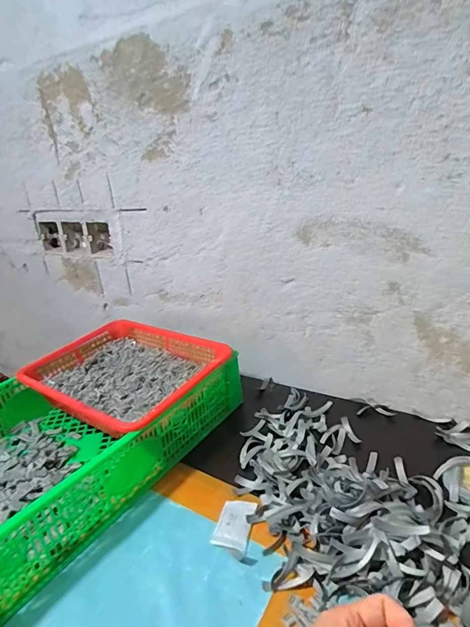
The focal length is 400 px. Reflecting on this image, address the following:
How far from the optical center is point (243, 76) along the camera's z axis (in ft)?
1.886

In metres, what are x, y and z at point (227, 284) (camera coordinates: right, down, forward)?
(-0.015, -0.054, 0.734)

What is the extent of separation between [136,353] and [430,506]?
0.513 metres

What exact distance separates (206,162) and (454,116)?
0.361m

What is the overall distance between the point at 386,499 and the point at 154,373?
39.9cm

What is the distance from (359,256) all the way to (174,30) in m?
0.442

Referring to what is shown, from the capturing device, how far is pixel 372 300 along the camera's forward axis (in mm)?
597

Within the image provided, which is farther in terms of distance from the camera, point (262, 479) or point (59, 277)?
point (59, 277)

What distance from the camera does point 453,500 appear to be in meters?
0.467

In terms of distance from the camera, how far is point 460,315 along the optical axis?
543 millimetres

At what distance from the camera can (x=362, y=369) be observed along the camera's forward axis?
0.648 metres

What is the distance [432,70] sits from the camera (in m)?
0.463

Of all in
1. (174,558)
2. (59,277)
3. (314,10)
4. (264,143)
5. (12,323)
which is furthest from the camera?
(12,323)

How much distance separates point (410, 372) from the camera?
60.8 centimetres

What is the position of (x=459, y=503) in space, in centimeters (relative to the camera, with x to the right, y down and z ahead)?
(26.1, 22.2, 46.2)

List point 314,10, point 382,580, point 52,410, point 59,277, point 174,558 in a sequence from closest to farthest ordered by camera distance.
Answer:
1. point 382,580
2. point 174,558
3. point 314,10
4. point 52,410
5. point 59,277

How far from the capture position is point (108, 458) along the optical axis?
0.464m

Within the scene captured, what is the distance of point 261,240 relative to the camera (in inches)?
25.97

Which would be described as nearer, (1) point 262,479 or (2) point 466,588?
(2) point 466,588

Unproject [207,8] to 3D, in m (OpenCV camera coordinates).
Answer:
(-0.038, -0.433, 0.563)

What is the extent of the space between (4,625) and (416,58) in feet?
2.450

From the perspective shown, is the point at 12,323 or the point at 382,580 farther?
the point at 12,323

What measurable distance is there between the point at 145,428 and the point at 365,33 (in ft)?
1.824
